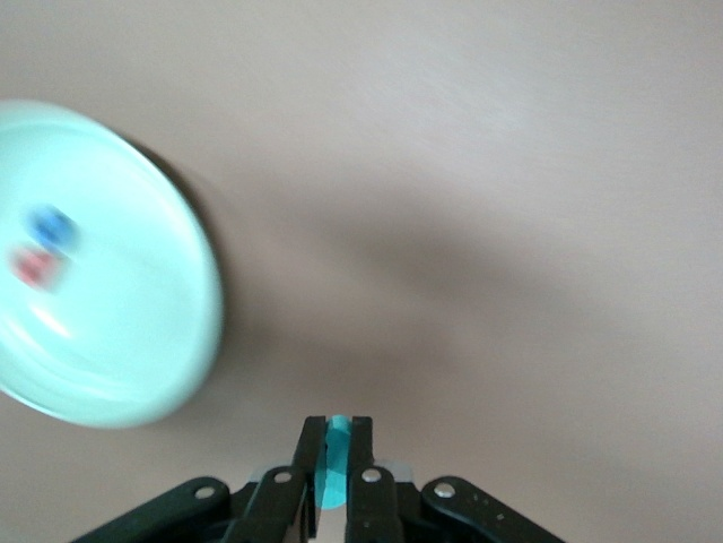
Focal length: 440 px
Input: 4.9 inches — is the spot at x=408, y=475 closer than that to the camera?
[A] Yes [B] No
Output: [B]
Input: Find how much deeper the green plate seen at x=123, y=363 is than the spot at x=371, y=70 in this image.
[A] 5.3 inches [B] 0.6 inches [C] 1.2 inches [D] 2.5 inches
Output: [D]
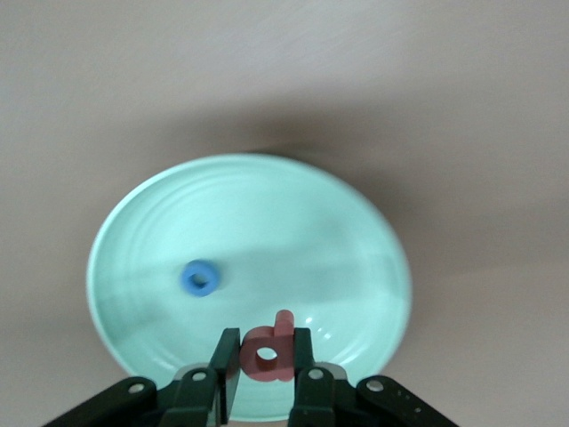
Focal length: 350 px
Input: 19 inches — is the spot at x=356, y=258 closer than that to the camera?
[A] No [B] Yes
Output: [B]
